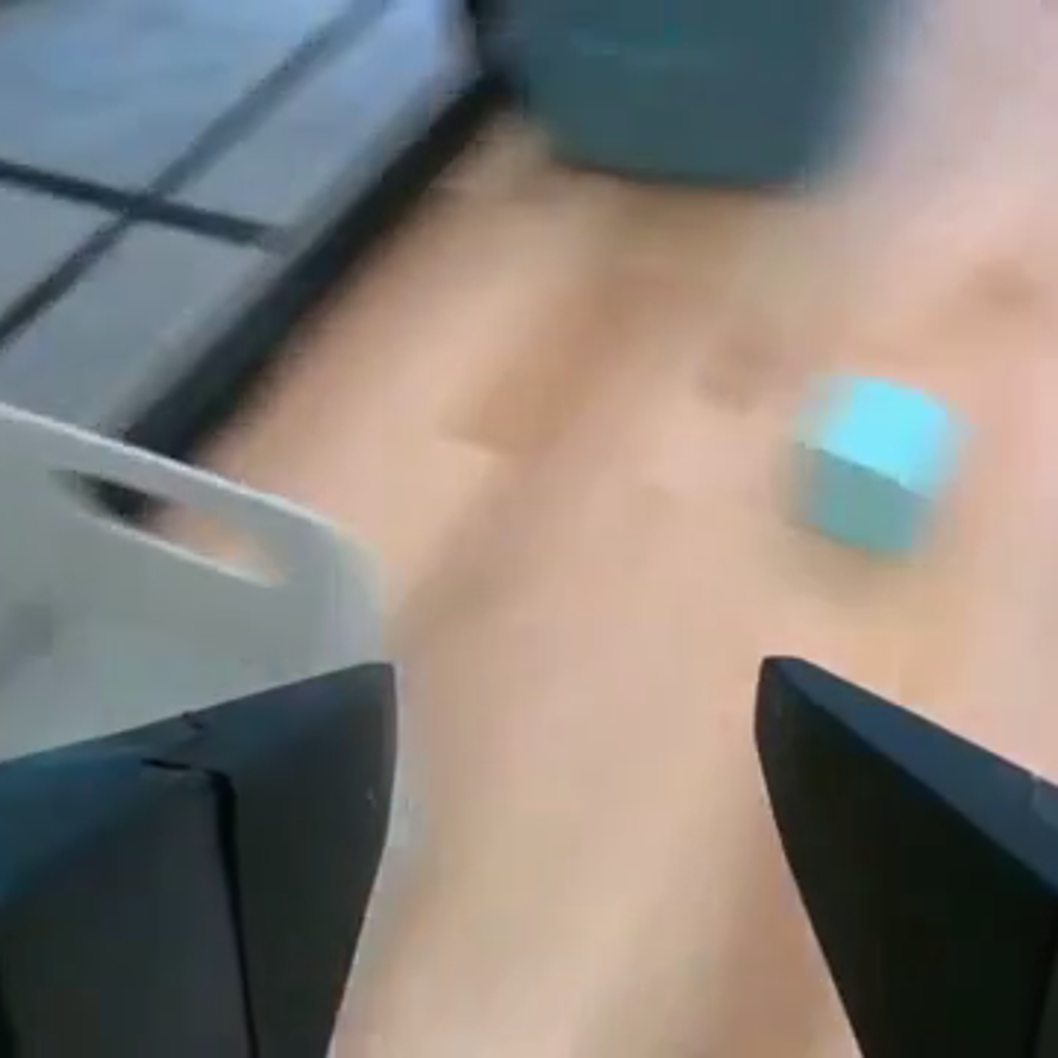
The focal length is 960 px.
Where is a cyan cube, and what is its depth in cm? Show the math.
Pixel: (883, 430)
Endpoints: (847, 543), (899, 386)
Span in pixels = √((899 − 847)² + (543 − 386)²) = 165 px
Physical span ≈ 4.2 cm
Depth = focal length × physical span ÷ span in pixels = 960 × 4.2 ÷ 165 = 24.4 cm
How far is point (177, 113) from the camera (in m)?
2.163
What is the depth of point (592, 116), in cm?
34.4
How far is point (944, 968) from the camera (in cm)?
6.9
